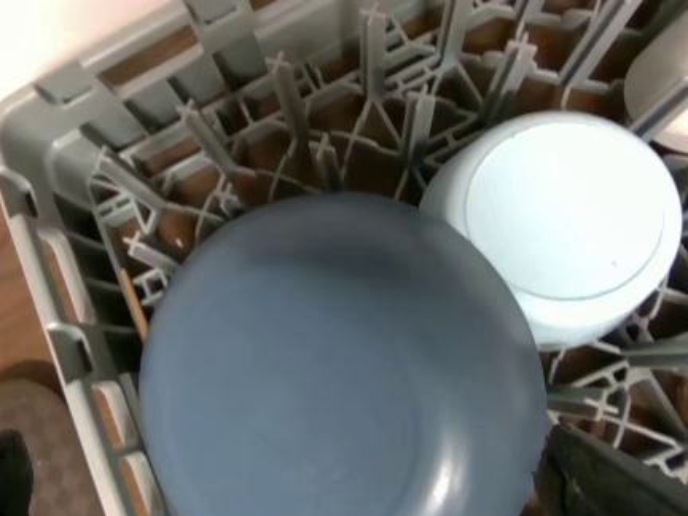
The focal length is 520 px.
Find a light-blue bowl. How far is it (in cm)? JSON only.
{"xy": [561, 215], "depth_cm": 22.3}
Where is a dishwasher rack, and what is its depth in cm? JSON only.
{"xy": [32, 160], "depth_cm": 30.9}
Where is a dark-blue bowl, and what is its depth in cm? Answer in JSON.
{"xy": [327, 383], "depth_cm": 21.0}
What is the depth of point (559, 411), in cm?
27.8
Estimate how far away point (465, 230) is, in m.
0.23
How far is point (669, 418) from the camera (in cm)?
27.3
